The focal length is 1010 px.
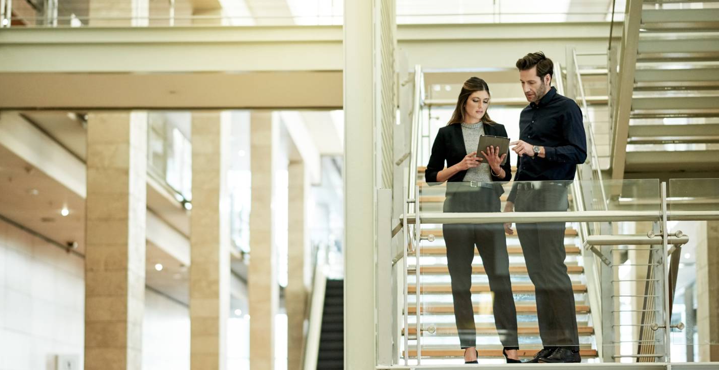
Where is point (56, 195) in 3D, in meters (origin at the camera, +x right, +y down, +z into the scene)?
(-5.05, 0.18, 16.85)

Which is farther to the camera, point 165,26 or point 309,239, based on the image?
point 309,239

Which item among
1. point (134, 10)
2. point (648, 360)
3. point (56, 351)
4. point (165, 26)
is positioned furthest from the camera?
point (56, 351)

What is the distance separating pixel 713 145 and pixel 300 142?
14217 mm

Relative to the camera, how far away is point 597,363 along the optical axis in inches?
208

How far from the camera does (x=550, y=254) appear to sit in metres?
5.43

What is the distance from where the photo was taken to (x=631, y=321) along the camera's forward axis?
5444 mm

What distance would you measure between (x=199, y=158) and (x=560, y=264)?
1319 centimetres

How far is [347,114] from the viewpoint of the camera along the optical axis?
6.45 metres

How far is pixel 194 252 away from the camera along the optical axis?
17.5 meters

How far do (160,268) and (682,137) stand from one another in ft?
54.7

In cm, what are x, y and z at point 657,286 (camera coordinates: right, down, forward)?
(160, 54, 544)

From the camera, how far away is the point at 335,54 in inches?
467

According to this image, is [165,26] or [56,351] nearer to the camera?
[165,26]

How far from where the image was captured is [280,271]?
2863 centimetres

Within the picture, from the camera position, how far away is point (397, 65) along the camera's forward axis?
10348 mm

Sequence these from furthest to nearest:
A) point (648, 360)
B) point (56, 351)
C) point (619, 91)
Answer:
1. point (56, 351)
2. point (619, 91)
3. point (648, 360)

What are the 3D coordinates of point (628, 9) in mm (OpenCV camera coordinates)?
(2223, -1448, 8397)

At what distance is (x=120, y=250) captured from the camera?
14.3 m

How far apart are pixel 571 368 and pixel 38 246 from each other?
53.6ft

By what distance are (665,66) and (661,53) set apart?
109 cm

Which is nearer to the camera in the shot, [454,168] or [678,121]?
[454,168]

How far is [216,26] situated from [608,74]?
4620mm
